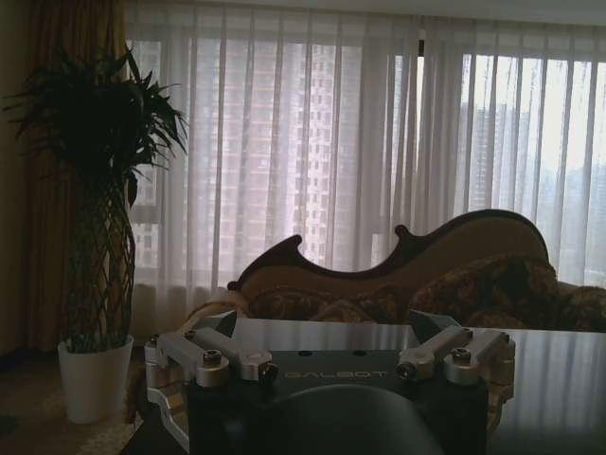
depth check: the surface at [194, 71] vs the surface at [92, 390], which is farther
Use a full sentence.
Seen from the camera, of the surface at [194, 71] and the surface at [92, 390] the further one is the surface at [194, 71].

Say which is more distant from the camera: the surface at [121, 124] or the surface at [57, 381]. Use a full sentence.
Between the surface at [57, 381] and the surface at [121, 124], the one that lies farther from the camera is the surface at [57, 381].

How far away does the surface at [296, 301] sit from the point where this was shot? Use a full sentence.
In camera coordinates, the surface at [296, 301] has a depth of 168 centimeters.

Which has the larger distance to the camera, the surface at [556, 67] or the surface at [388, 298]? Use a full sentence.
Measured from the camera, the farther of the surface at [556, 67] and the surface at [388, 298] is the surface at [556, 67].

